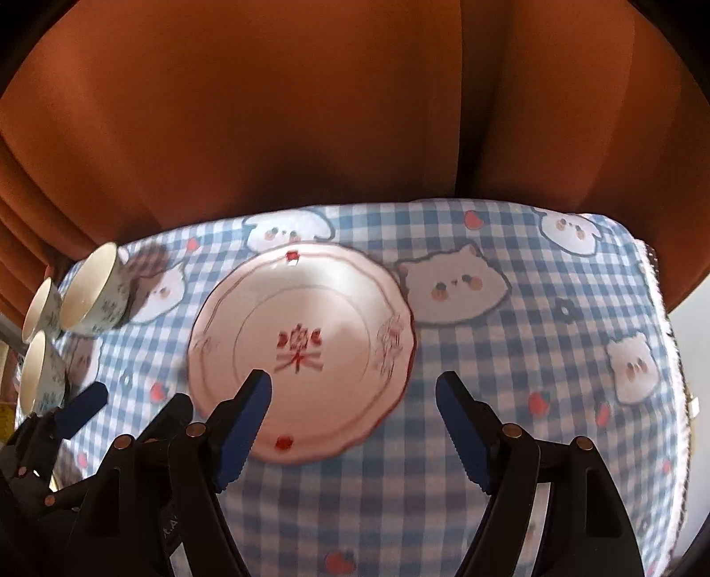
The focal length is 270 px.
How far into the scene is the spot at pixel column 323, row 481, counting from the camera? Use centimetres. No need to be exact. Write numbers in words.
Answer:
sixteen centimetres
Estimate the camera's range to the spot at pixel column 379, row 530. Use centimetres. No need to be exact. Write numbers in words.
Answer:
fourteen centimetres
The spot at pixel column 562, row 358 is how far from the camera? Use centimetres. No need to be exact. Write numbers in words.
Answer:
nineteen centimetres
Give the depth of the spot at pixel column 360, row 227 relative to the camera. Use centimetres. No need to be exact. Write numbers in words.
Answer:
twenty-eight centimetres
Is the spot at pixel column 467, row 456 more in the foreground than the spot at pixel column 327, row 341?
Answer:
yes
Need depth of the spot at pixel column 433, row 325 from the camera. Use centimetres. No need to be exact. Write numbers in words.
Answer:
twenty-two centimetres
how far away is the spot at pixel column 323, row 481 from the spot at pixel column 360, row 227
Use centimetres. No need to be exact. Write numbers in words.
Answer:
twenty-four centimetres
